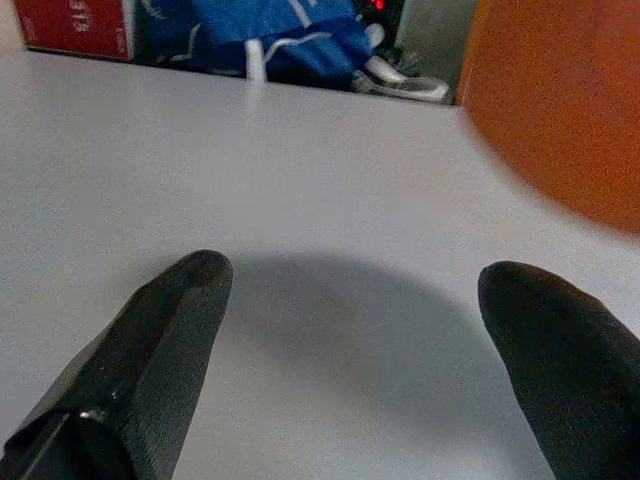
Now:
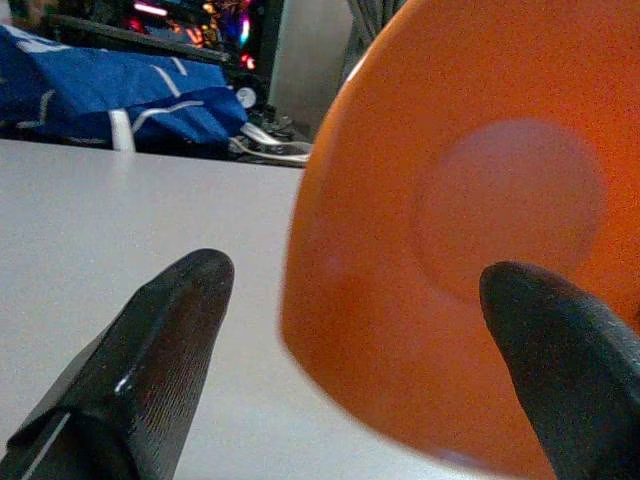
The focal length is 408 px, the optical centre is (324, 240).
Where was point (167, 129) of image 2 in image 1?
[295, 60]
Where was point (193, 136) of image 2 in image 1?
[319, 68]
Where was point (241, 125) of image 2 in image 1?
[367, 60]
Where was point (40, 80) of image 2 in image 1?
[191, 14]
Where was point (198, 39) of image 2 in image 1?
out of view
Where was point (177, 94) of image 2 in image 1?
[306, 24]
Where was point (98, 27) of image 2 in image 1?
out of view
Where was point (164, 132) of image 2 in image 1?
[293, 63]
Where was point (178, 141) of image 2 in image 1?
[305, 73]
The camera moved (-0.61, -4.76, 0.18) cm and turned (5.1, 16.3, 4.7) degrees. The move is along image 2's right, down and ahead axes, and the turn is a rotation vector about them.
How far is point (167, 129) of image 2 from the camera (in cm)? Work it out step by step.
Same point in image 1: (295, 60)
Lens distortion: small
Corrected for the turn = (295, 60) rotated by (-5.1, -16.3, -4.7) degrees = (162, 99)
Parallax in y = 99 - 129 = -30 px
Pixels from centre = 99 - 240 = -141 px
Depth = (focal length × move down - pixels from centre × move ahead) / parallax = (408 × (-4.76) - (-141) × 0.18) / (-30) = (-1942.08 - (-25.38)) / (-30) = -1916.7 / (-30) = 63.9 cm
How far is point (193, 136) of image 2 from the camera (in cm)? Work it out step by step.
Same point in image 1: (319, 68)
Lens distortion: small
Corrected for the turn = (319, 68) rotated by (-5.1, -16.3, -4.7) degrees = (188, 108)
Parallax in y = 108 - 136 = -28 px
Pixels from centre = 108 - 240 = -132 px
Depth = (focal length × move down - pixels from centre × move ahead) / parallax = (408 × (-4.76) - (-132) × 0.18) / (-28) = (-1942.08 - (-23.76)) / (-28) = -1918.32 / (-28) = 68.5 cm
